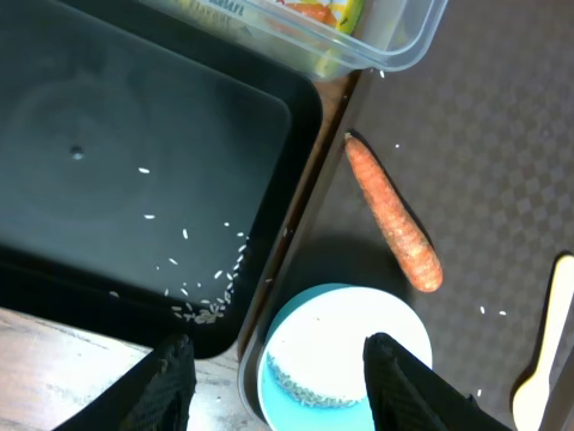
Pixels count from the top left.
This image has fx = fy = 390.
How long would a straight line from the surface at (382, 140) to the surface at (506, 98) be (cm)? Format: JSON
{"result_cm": 10.9}
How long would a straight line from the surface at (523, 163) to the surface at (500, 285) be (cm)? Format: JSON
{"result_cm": 10.1}
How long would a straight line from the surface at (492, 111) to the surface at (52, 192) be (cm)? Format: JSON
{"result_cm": 32.2}
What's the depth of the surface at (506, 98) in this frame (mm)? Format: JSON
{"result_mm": 306}
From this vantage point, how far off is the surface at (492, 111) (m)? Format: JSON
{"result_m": 0.305}
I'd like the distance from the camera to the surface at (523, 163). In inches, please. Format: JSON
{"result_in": 12.5}
